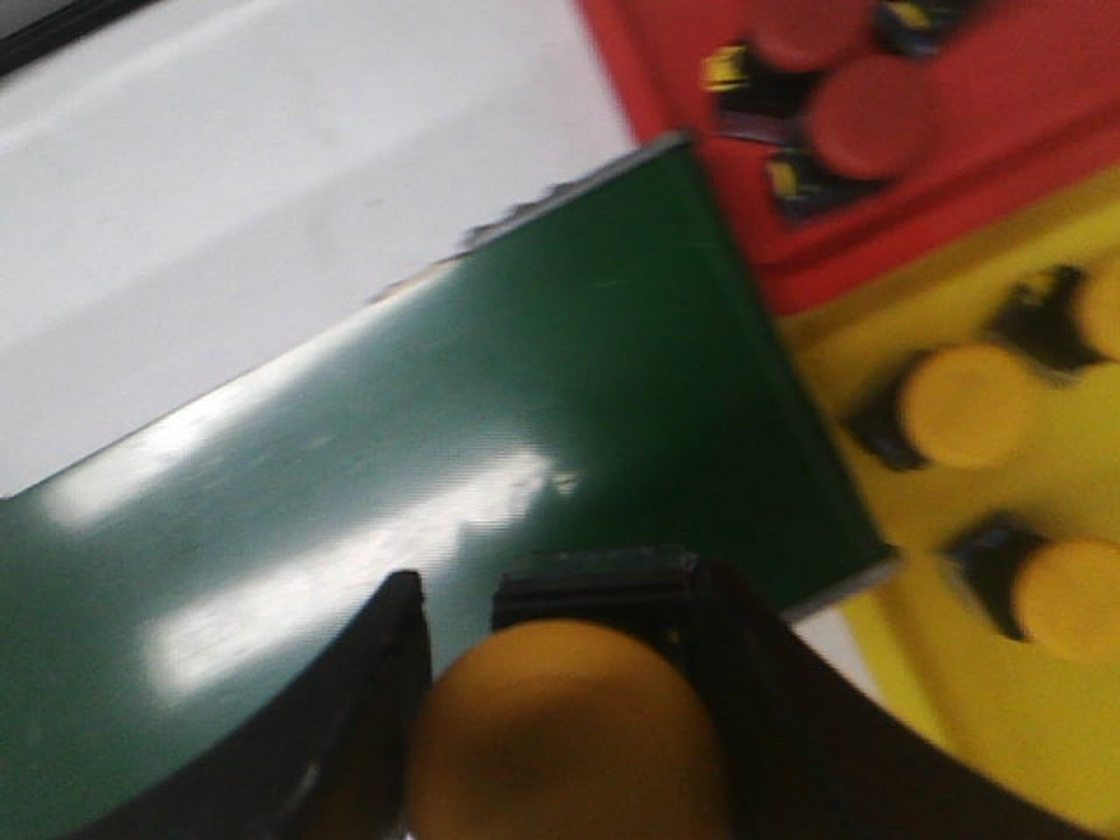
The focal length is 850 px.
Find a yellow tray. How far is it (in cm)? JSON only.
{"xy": [1033, 718], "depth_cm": 32.1}
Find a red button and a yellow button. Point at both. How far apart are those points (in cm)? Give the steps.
Red button: at (868, 118), depth ≈ 25.9 cm
Yellow button: at (562, 730), depth ≈ 9.0 cm
Difference in the image plane ≈ 15.0 cm
Depth difference = 25.9 − 9.0 = 16.9 cm
Straight-line distance = √(difference in the image plane² + depth difference²) = √(15.0² + 16.9²) = 22.6 cm
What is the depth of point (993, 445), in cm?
25.3
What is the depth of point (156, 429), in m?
0.275
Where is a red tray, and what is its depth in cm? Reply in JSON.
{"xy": [1024, 79], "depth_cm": 34.0}
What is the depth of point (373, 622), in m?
0.097
